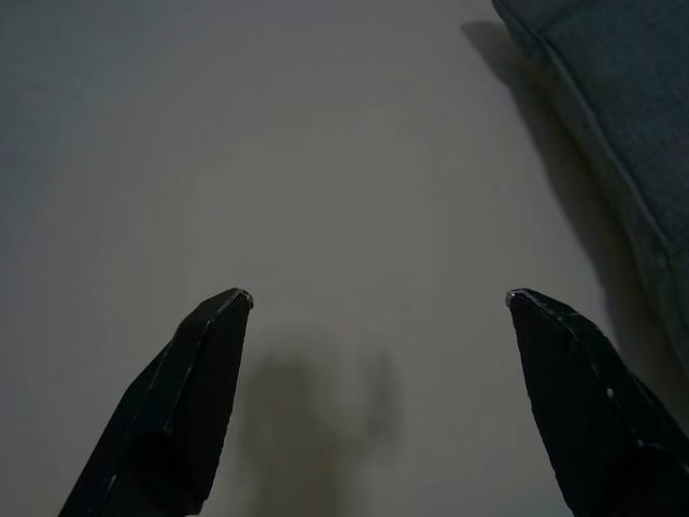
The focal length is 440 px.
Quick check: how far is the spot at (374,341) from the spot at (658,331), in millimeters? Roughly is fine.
183
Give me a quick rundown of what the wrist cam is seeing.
Dim view looking at a plain, pale grey surface, with two dark gripper fingers held open at the bottom corners. A blue-grey fabric item with a seam along its edge comes in at the upper right. Soft shadows fall on the surface beside it and between the fingers.
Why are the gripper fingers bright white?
They aren't white; both fingers are black or very dark, with some pale worn spots.
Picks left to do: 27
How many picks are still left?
There are 27 picks left.
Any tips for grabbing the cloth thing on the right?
Pinch its seamed edge gently.
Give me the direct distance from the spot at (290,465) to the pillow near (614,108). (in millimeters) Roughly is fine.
311
